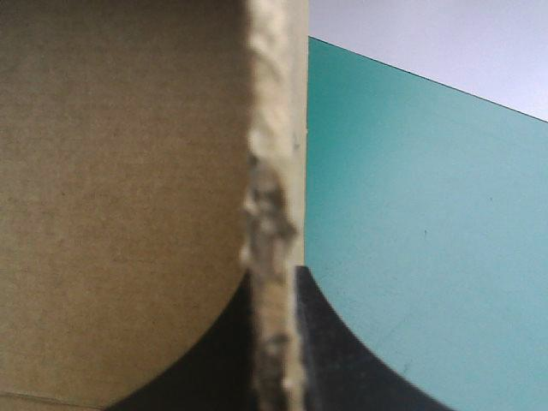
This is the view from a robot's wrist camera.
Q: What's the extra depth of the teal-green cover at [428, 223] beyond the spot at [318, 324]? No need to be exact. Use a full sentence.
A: Depth-wise, the teal-green cover at [428, 223] exceeds the spot at [318, 324] by 40 centimetres.
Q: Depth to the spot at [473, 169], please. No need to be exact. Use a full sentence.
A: The picture puts the spot at [473, 169] at a depth of 52 centimetres.
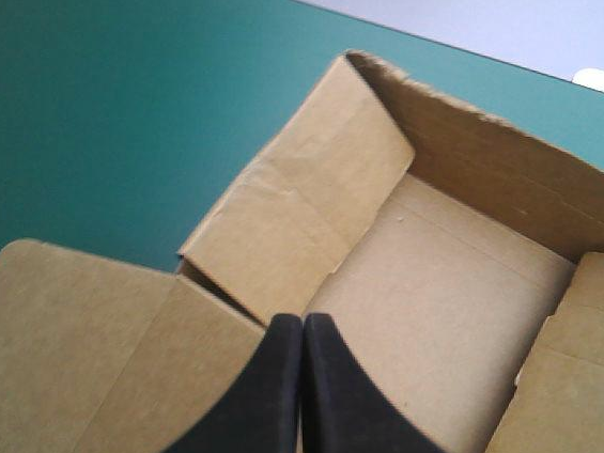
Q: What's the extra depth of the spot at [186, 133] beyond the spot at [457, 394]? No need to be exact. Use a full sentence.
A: Depth-wise, the spot at [186, 133] exceeds the spot at [457, 394] by 9 centimetres.
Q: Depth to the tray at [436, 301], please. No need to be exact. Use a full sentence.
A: The picture puts the tray at [436, 301] at a depth of 40 centimetres.
